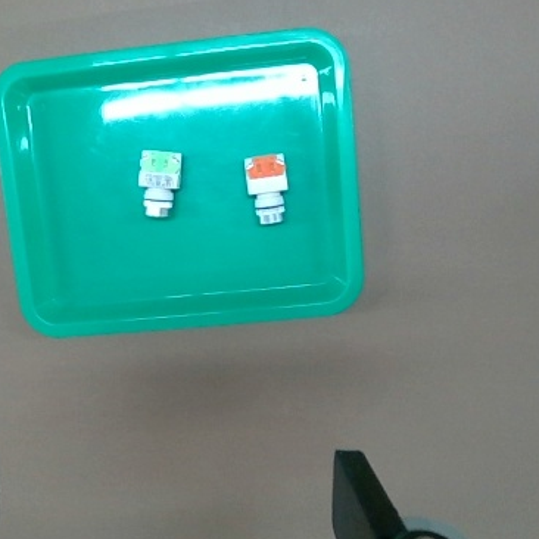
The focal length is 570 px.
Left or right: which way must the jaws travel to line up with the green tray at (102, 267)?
Left
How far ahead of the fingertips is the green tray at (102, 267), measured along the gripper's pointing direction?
41.1 cm
